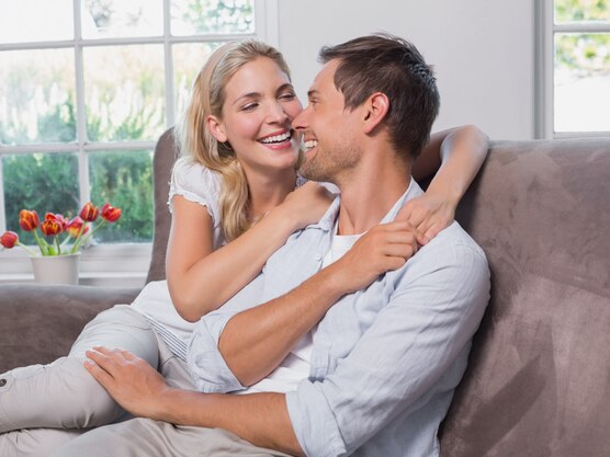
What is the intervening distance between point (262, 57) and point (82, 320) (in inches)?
35.2

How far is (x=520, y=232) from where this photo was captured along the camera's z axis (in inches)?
61.3

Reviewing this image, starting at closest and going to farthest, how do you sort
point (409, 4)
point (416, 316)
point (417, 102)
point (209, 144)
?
point (416, 316)
point (417, 102)
point (209, 144)
point (409, 4)

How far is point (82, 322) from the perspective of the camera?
236 cm

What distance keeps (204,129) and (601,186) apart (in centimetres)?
108

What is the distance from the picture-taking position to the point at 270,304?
1.58 meters

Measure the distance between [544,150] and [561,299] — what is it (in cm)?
31

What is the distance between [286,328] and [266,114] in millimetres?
659

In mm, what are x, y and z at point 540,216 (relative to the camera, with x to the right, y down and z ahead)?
(428, -22, 1531)

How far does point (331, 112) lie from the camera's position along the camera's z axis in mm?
1670

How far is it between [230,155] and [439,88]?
1.29m

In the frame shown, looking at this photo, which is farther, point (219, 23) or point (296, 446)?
point (219, 23)

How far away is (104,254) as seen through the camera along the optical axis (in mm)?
3636

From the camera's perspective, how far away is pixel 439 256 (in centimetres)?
144

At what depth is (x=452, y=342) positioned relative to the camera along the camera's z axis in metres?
1.43

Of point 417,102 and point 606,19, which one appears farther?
point 606,19

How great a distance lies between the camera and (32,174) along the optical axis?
3.74 m

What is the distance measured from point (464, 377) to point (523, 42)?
79.2 inches

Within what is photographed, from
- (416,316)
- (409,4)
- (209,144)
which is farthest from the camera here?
(409,4)

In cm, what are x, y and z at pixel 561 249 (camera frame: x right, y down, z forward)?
(45, 4, 148)

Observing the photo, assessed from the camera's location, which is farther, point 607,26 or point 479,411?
point 607,26

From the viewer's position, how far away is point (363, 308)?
1524 mm

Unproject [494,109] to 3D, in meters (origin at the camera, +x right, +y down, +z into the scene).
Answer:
(0.73, -0.46, 3.26)
